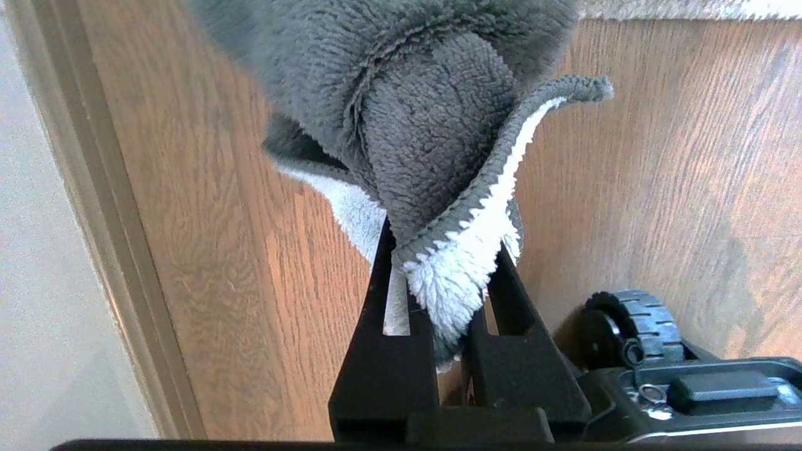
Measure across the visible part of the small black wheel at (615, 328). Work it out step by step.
Real span ≈ 12.3 cm
Edges: (579, 332), (675, 323)
Span in the image = √((675 - 579)² + (332 - 323)²) = 96 px
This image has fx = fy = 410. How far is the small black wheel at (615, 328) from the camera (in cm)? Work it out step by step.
Depth = focal length · real span / span in the image = 410 · 12.3 / 96 = 52.5 cm
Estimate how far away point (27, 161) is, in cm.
33.2
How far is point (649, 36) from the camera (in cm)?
44.0
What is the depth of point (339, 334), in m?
0.572
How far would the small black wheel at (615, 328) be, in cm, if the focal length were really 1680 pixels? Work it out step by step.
Depth = focal length · real span / span in the image = 1680 · 12.3 / 96 = 215.2 cm
